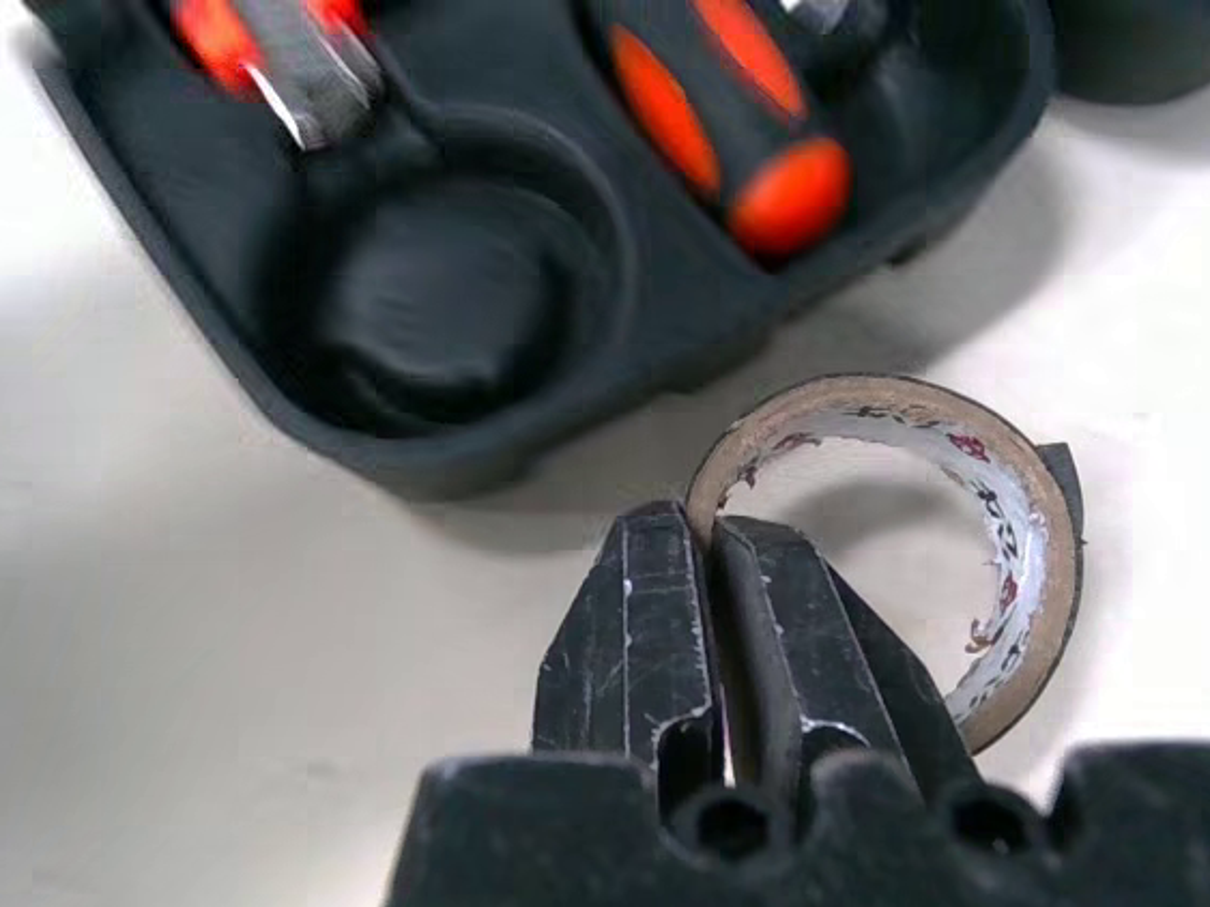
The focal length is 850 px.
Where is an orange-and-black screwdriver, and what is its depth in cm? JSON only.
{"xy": [710, 87], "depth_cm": 13.0}
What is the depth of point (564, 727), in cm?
6.8
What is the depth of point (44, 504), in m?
0.14
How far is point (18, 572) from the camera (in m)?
0.13
